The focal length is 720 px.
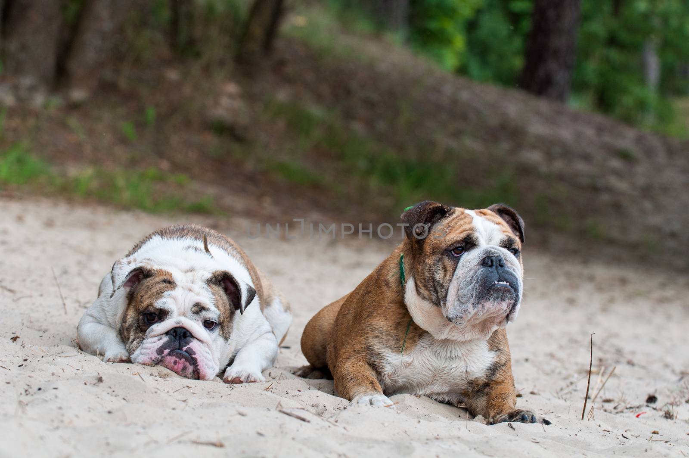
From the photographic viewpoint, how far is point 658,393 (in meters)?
5.68

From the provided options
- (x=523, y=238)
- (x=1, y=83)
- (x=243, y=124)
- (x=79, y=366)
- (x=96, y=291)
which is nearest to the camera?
(x=79, y=366)

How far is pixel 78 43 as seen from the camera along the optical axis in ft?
42.1

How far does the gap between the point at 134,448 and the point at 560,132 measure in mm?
15390

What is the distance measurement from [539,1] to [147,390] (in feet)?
54.2

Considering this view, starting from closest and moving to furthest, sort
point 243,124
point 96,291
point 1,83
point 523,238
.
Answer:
point 523,238 → point 96,291 → point 1,83 → point 243,124

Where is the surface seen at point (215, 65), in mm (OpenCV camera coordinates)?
(-2750, -3501, 15406)

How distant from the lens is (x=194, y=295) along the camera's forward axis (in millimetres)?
4707

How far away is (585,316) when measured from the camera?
9.02 meters

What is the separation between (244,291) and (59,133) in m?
8.94

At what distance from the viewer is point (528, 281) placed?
1054 centimetres

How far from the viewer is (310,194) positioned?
540 inches

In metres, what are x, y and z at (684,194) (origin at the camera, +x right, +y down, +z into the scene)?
(7.31, -0.73, 15.49)

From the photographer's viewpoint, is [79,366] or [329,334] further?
[329,334]

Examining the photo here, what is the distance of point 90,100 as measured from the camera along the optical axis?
13.5 meters

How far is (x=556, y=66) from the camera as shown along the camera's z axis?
18344 mm

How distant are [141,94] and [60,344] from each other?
10.3 metres

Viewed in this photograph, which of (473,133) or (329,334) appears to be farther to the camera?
(473,133)

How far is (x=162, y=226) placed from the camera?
33.6 ft

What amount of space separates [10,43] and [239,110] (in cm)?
450

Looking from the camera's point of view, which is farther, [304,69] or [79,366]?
[304,69]

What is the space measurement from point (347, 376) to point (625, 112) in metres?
19.3

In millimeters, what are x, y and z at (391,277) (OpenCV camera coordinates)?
(313, 323, 4824)
